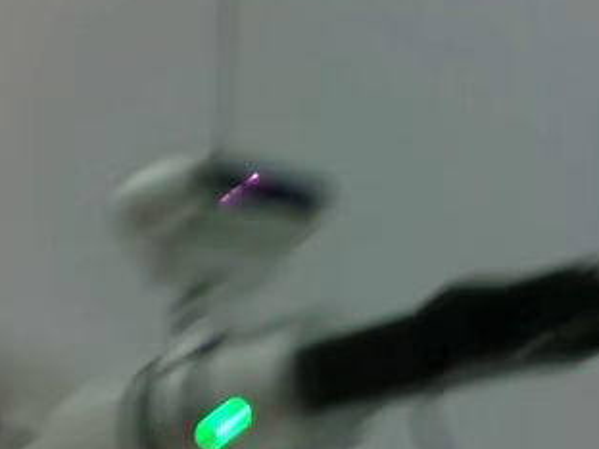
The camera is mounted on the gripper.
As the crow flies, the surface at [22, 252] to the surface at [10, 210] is 0.030 m.
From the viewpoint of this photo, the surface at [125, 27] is 0.830 m away.
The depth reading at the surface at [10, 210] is 0.811 m.
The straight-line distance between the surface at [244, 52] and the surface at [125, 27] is 0.085 m.
